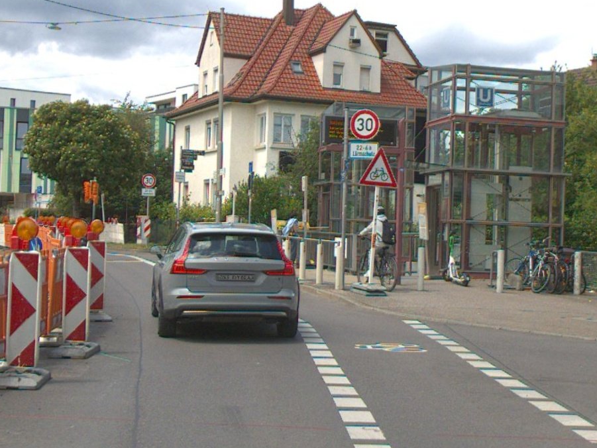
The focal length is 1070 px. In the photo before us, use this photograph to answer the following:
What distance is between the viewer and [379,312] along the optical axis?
18.6m

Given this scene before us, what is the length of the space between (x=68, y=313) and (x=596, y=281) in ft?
57.0

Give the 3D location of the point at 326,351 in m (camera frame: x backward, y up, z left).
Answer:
(-13.00, -1.47, -0.35)

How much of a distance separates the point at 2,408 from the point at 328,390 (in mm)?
2906

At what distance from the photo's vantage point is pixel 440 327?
16.2 meters

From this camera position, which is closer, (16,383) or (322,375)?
(16,383)

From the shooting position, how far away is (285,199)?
44749 millimetres

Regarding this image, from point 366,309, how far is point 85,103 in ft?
137

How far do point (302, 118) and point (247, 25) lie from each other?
828 cm

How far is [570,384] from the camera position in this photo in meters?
10.9

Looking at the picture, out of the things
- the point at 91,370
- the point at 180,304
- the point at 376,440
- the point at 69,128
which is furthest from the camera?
the point at 69,128

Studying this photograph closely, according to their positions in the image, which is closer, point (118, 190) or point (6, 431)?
point (6, 431)

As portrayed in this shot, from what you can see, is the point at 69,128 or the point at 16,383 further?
the point at 69,128

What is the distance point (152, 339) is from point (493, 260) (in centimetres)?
1167

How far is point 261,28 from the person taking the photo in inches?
2391

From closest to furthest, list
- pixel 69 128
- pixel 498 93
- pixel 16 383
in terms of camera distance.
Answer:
pixel 16 383
pixel 498 93
pixel 69 128

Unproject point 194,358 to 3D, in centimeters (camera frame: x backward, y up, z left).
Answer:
(-1220, -146, 119)

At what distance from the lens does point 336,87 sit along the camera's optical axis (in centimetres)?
5631

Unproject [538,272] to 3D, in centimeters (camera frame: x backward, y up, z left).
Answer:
(-2324, -99, -521)

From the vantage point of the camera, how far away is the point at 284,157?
46630mm

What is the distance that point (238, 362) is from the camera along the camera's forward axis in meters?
12.0

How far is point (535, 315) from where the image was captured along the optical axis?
18320 mm

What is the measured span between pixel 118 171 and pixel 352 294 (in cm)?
3711
